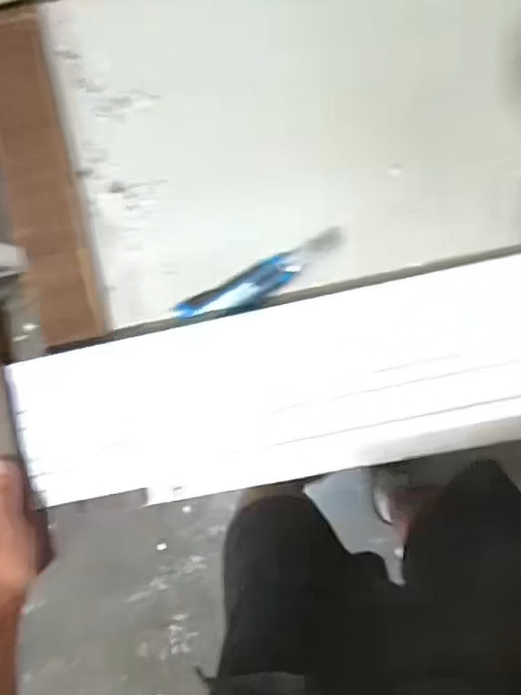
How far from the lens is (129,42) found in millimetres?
651

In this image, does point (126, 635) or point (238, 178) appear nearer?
point (238, 178)

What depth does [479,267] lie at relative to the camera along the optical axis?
1.897 feet

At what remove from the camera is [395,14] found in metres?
0.611

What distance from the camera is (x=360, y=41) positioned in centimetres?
62.7

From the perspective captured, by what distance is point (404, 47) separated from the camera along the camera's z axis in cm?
61.7

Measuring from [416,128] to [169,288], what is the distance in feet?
0.975

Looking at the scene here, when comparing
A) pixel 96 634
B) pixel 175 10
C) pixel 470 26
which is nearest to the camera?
pixel 470 26

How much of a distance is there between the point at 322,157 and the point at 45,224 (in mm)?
284

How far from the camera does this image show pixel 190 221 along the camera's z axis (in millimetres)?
663

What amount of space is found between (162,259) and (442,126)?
0.310 meters

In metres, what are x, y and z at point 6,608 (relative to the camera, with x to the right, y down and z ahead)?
(-0.206, 0.213, 0.503)

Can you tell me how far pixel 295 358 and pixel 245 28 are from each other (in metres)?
0.327

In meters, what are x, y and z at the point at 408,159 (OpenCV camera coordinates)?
(0.152, -0.190, 0.642)

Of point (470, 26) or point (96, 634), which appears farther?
point (96, 634)

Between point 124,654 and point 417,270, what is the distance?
1.300 m

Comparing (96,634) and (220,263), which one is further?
(96,634)

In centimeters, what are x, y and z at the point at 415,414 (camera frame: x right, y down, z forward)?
(16.3, 7.0, 63.7)

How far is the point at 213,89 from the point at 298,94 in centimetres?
8.6

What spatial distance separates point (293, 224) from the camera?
0.676 meters

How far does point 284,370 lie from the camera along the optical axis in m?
0.664

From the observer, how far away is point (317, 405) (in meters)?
0.666

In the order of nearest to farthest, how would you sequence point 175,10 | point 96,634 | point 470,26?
point 470,26 → point 175,10 → point 96,634
